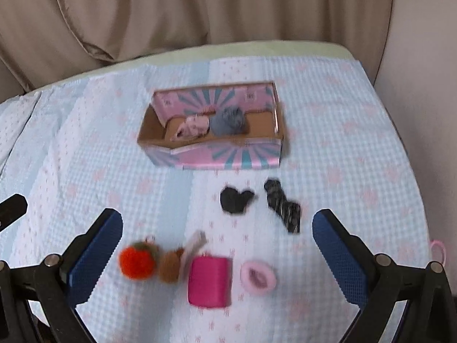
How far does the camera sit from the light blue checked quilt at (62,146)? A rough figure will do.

0.66 m.

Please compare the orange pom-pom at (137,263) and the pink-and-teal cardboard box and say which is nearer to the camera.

The orange pom-pom.

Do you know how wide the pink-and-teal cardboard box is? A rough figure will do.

0.20 m.

